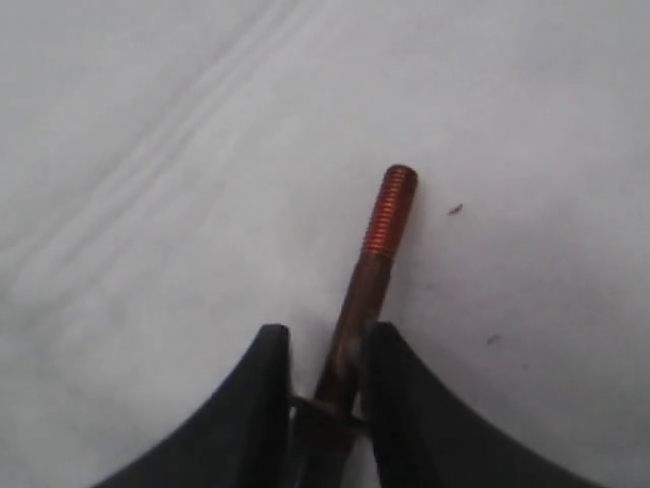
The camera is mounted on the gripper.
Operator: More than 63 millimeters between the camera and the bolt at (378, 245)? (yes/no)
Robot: Yes
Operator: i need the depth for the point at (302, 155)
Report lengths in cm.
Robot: 15.9 centimeters
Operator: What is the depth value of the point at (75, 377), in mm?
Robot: 157 millimeters
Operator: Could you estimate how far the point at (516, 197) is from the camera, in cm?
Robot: 15.6 centimeters
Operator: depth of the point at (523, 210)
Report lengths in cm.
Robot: 15.6 centimeters
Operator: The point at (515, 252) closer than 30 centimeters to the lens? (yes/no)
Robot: Yes
